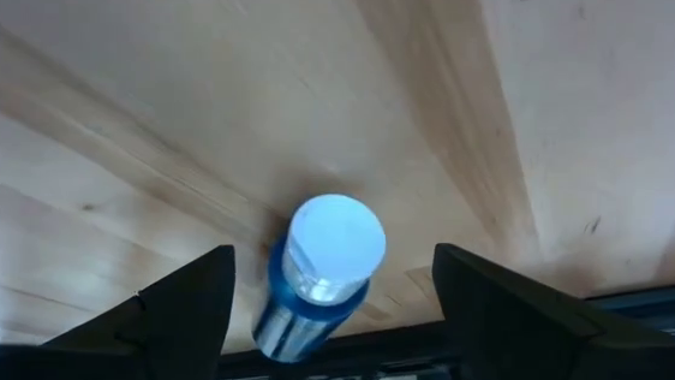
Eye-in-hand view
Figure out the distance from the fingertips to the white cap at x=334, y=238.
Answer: 0.8 centimetres in a straight line.
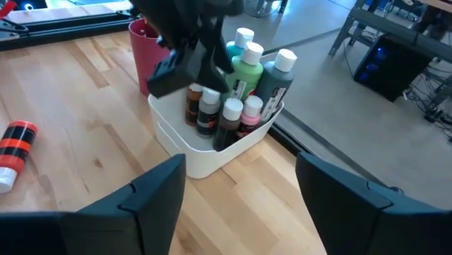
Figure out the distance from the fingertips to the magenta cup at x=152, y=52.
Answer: 33.9 centimetres in a straight line.
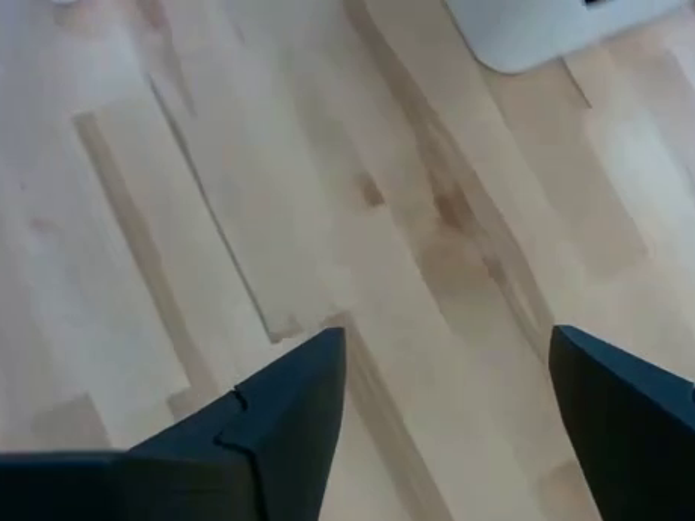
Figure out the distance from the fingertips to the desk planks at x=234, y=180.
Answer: 20.1 centimetres in a straight line.
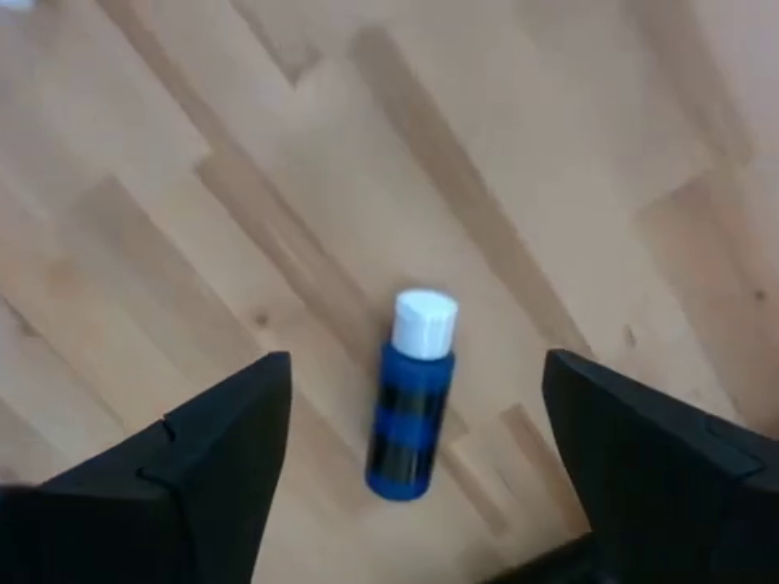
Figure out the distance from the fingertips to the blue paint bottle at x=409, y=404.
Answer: 12.8 centimetres in a straight line.
